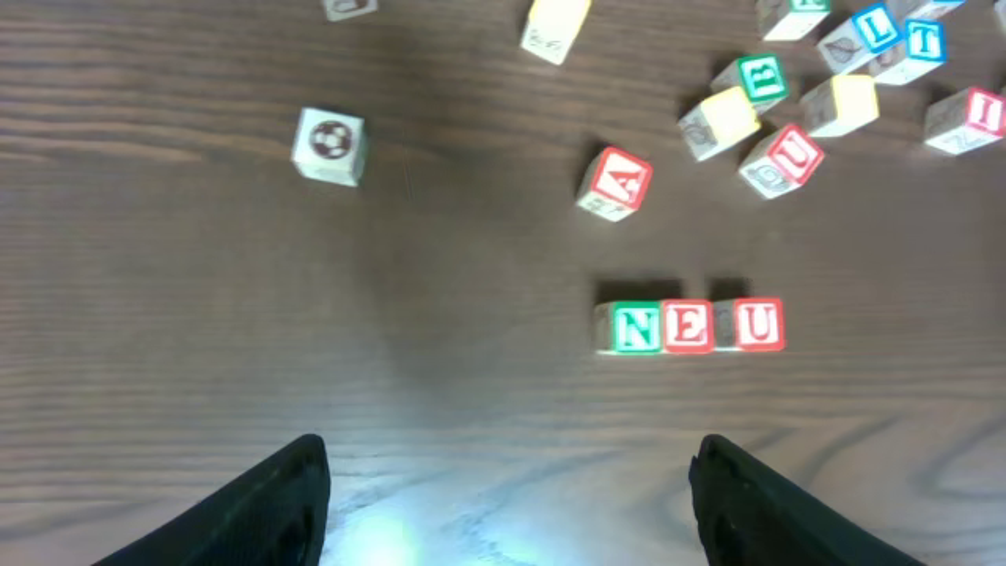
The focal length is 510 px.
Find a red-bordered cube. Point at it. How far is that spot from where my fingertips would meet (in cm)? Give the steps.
Where the fingertips would meet: at (501, 464), depth ≈ 9.5 cm
Red-bordered cube: at (686, 315), depth ≈ 28.8 cm
Forward = object depth − fingertip depth = 28.8 − 9.5 = 19.3 cm
Right of the fingertips ≈ 10.3 cm
Down from the fingertips ≈ -1.6 cm
Total distance = √(forward² + right² + down²) = √(19.3² + 10.3² + (-1.6)²) = 21.9 cm
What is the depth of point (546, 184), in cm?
31.4
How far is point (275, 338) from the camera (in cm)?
27.8
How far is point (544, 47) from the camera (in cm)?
31.3
